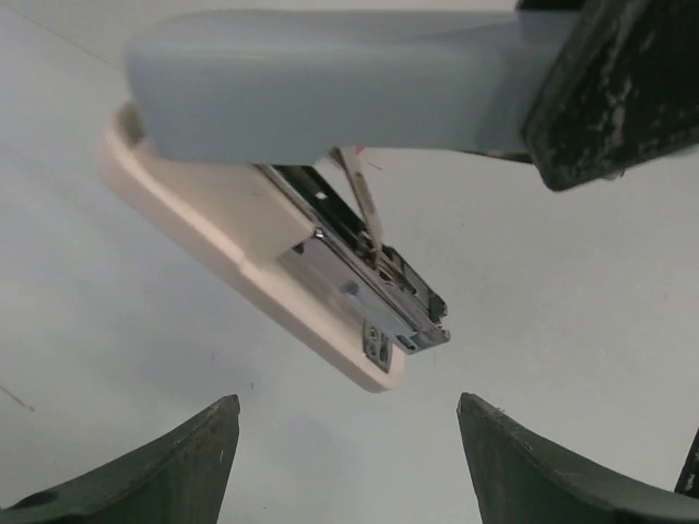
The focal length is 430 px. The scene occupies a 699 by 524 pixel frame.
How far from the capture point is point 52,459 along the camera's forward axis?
0.21 m

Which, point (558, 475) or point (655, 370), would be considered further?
point (655, 370)

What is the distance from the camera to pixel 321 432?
0.730 ft

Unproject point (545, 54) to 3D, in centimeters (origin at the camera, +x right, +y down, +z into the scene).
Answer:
(3.2, -3.5, 7.1)

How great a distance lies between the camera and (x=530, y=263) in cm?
24.1

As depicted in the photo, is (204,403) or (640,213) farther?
(640,213)

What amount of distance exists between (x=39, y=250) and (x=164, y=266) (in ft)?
0.22

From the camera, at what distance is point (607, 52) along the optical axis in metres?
0.06

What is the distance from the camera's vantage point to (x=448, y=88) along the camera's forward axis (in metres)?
0.07

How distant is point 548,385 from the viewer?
23.2 centimetres

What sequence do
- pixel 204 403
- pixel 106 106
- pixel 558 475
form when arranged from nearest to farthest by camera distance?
pixel 558 475
pixel 204 403
pixel 106 106

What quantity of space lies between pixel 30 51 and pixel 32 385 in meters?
0.19

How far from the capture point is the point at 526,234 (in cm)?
24.4

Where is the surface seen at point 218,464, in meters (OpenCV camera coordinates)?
(-0.035, 0.052, 0.111)

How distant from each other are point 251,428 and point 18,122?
0.707ft

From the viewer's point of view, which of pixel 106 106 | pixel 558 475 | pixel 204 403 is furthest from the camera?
pixel 106 106

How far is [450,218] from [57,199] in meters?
0.22

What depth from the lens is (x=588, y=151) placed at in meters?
0.07

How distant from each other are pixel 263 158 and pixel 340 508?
197 mm

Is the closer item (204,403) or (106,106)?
(204,403)

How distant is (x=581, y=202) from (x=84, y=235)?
282 mm

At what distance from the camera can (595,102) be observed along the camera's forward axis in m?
0.07

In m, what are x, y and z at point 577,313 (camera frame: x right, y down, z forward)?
(0.126, 0.027, 0.238)
